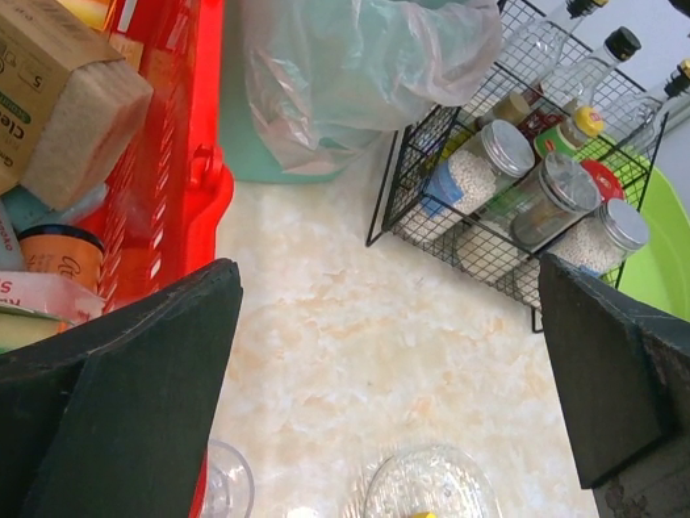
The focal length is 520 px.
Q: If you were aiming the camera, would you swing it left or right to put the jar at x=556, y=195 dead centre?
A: right
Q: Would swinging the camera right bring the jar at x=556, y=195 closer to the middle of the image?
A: yes
